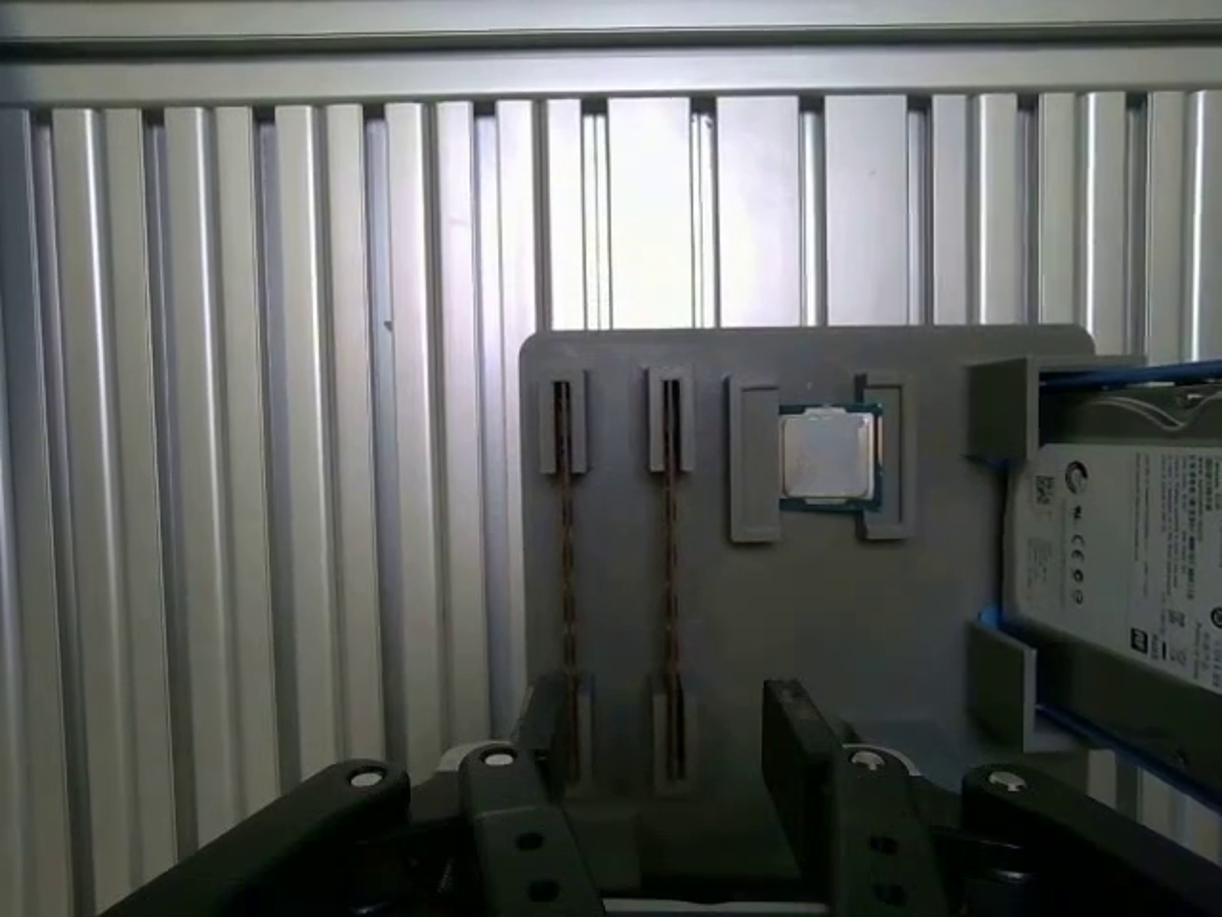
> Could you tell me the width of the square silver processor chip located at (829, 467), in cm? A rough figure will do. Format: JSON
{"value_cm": 3}
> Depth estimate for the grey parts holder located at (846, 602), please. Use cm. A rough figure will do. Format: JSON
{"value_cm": 27}
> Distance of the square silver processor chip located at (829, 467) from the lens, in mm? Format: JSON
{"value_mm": 260}
